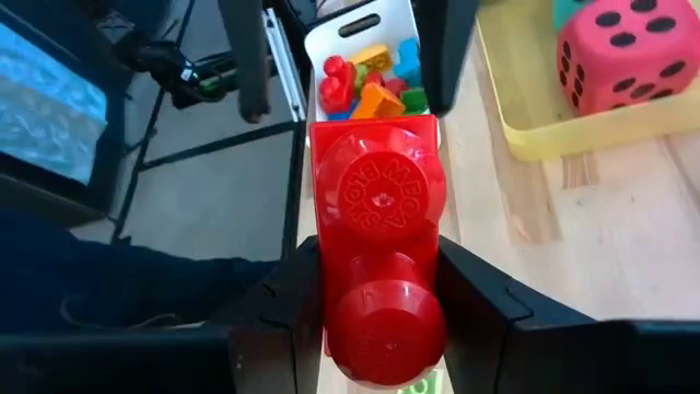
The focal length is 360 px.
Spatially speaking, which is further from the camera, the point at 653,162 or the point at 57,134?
the point at 57,134

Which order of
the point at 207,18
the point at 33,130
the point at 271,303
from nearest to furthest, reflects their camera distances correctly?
the point at 271,303, the point at 33,130, the point at 207,18

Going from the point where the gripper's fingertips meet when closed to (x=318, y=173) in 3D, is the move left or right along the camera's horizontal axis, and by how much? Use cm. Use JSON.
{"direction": "left", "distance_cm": 1.7}

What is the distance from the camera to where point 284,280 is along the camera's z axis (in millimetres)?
76

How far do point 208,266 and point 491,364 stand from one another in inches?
40.39

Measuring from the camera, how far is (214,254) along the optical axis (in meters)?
1.599

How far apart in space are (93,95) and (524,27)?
264.5 centimetres

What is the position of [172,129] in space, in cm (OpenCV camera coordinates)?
(-108.8, -40.3, 220.2)

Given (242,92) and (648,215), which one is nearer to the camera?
(242,92)

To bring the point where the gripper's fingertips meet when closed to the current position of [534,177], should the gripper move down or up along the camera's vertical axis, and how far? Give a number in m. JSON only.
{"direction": "up", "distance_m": 0.035}

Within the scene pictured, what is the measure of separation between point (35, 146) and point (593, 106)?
2.315m

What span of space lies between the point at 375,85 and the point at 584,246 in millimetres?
254

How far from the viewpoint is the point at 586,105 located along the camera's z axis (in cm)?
31.7

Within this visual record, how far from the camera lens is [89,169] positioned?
2.006m

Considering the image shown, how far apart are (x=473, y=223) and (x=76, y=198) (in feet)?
7.109

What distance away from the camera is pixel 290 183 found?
0.470 meters

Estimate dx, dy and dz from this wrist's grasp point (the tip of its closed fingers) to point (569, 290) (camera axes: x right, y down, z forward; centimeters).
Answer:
(17.2, 6.1, 18.3)

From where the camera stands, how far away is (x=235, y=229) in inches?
63.56

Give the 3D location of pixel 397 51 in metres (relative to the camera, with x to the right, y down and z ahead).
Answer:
(0.064, -0.184, 0.459)

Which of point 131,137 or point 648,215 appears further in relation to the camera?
point 131,137

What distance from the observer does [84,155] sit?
200.8 cm

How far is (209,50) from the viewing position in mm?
2427

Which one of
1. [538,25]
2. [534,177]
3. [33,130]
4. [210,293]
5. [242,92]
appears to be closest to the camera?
[242,92]

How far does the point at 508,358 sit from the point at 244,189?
1.725 metres

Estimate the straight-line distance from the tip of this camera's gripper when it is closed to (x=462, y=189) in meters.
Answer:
0.281

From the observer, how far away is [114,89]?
248.6 cm

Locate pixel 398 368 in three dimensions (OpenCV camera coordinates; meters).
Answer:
(0.010, 0.035, 0.073)
